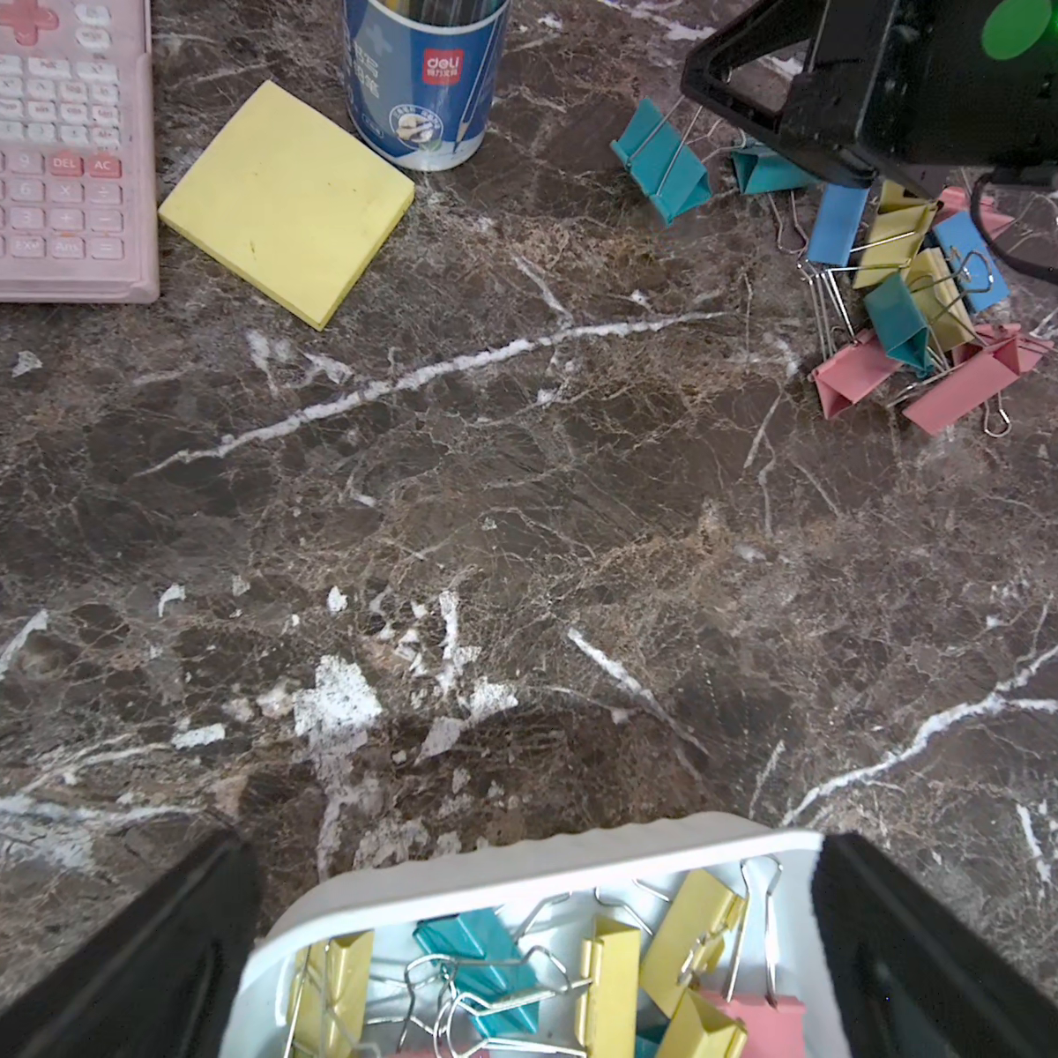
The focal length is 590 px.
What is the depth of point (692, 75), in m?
0.254
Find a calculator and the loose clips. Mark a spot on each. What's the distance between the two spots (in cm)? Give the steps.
Calculator: at (24, 146), depth ≈ 22.6 cm
Loose clips: at (908, 302), depth ≈ 30.1 cm
Offset across the image ≈ 38.6 cm
Depth offset = 30.1 - 22.6 = 7.5 cm
Straight-line distance = √(offset across the image² + depth offset²) = √(38.6² + 7.5²) = 39.3 cm
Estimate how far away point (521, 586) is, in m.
0.264
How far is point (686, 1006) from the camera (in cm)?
23.0
